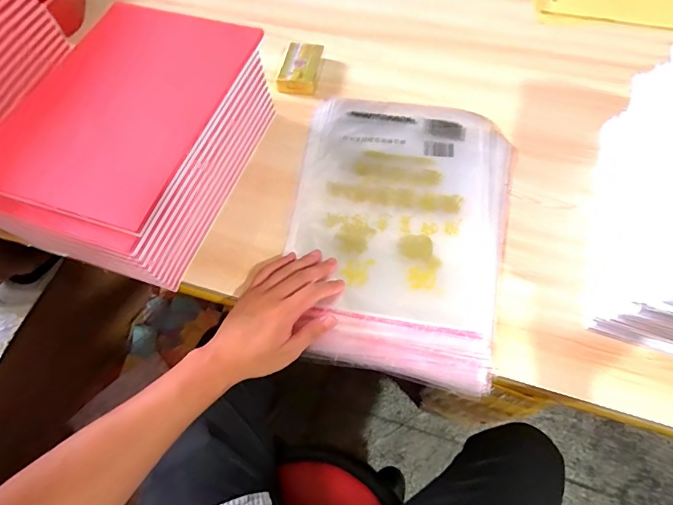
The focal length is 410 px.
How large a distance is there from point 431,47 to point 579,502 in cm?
107.4

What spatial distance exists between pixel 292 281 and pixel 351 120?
266mm

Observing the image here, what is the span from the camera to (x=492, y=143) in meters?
0.549

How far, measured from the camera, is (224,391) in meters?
0.401

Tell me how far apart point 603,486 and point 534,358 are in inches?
35.03

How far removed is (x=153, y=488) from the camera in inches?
20.46

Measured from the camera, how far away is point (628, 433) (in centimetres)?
106.2

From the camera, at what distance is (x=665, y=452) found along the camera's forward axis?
3.585ft

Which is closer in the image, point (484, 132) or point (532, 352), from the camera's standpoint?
point (532, 352)

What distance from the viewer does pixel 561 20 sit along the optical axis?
2.222 ft

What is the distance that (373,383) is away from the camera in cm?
113.8

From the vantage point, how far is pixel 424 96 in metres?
0.632

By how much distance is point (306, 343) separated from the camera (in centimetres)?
42.0

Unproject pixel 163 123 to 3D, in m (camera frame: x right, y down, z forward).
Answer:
(-0.207, -0.154, 0.491)

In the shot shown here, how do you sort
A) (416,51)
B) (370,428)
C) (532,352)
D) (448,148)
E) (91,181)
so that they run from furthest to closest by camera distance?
(370,428)
(416,51)
(448,148)
(91,181)
(532,352)

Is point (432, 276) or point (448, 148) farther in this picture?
point (448, 148)

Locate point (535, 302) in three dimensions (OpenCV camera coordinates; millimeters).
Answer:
(211, 53, 436)

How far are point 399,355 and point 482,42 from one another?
56.3 centimetres

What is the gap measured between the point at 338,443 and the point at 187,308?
1.803ft

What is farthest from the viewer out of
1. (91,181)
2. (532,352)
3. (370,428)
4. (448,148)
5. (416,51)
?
(370,428)

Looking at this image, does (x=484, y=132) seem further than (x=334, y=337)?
Yes

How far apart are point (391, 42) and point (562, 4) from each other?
290 mm

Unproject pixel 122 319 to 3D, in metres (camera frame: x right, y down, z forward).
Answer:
(-0.557, 0.176, 1.068)
